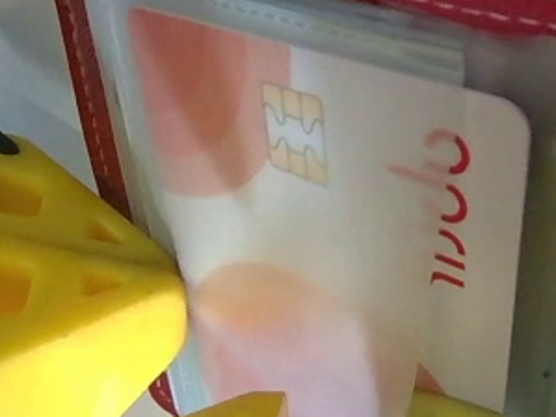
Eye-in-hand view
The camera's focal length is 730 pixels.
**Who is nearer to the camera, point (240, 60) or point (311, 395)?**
point (240, 60)

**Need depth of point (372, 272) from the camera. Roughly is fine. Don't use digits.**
three inches

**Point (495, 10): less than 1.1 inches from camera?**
no

